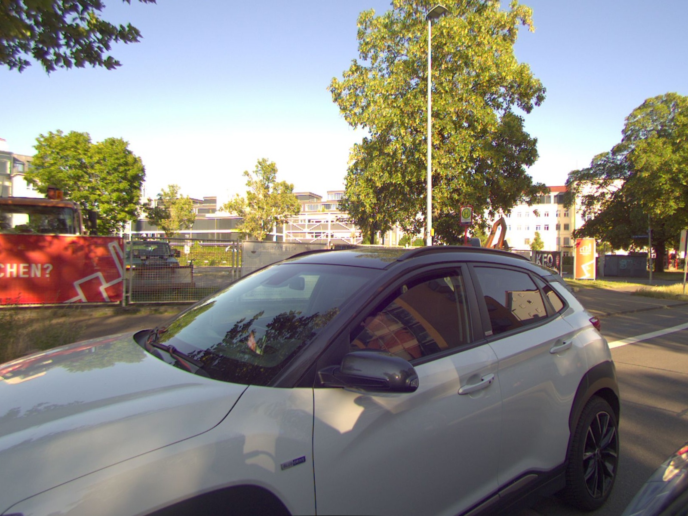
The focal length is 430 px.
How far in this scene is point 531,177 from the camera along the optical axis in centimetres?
1680

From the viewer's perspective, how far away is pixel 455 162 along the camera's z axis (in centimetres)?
1561

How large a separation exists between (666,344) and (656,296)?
12.2m

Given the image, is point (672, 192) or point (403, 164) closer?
point (403, 164)

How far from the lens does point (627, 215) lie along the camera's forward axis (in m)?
40.0

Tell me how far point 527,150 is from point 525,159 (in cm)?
37

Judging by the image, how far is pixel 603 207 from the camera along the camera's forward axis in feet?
127

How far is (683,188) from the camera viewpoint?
72.8 ft

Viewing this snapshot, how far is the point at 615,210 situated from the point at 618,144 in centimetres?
703

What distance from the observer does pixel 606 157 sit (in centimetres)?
3962

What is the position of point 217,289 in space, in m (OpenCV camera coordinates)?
(-0.83, 0.20, 2.76)

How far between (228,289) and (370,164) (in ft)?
50.5

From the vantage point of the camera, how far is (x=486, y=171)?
18.2 meters

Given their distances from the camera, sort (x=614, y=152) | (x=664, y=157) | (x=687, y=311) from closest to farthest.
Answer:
(x=687, y=311) < (x=664, y=157) < (x=614, y=152)

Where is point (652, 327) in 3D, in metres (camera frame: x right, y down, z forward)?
(7.18, 1.56, 10.17)

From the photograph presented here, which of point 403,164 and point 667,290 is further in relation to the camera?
point 667,290

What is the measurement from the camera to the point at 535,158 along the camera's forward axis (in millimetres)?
15550

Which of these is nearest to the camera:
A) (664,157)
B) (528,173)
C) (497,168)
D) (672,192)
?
(528,173)

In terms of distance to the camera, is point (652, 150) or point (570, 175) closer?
point (652, 150)

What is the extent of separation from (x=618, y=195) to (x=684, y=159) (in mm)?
21864

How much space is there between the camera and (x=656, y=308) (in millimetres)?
14649

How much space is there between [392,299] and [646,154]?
22.9m

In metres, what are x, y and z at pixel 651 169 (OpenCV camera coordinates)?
(14.67, -4.06, 20.75)
